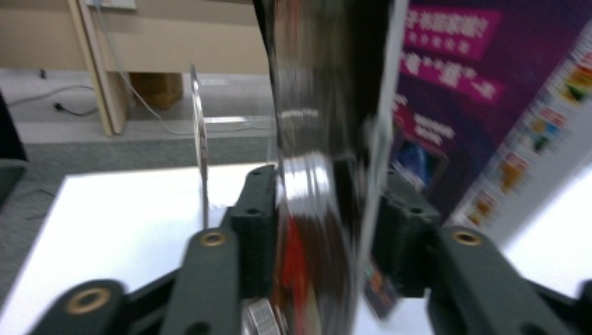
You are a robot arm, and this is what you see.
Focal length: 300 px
When you look at this picture and think about how far things are from the camera, which would you say is nearer, the purple printed cover at column 476, row 105 or the spot at column 78, row 77?
purple printed cover at column 476, row 105

Which is farther from the spot the photo was taken from, the spot at column 478, row 136 or the spot at column 254, row 20?
spot at column 254, row 20

How far would I have to move to get from the purple printed cover at column 476, row 105 to the spot at column 78, row 77 in a straight line? Use cm.
238.6

I need to know which is nearer the camera, the spot at column 158, row 236 or the spot at column 53, row 46.
spot at column 158, row 236

From the viewpoint of this shot, is the spot at column 25, row 36 under 200 cm away? Yes or no?
Yes.

What distance is the spot at column 27, row 140 from the camera at? Use cm.
138.8

Kindly provide the distance between the spot at column 25, row 36 and the spot at column 27, row 140. Use cm.
48.1

